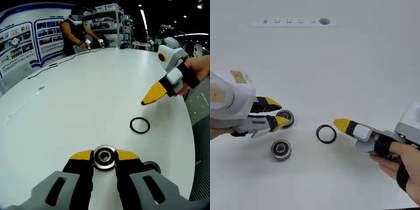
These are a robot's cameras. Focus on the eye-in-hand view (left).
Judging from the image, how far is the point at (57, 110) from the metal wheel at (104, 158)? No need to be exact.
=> roughly 8 inches
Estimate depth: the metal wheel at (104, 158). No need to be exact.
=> roughly 5 inches
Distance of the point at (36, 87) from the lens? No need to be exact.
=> roughly 16 inches
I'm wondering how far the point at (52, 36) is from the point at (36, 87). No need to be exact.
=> roughly 86 inches
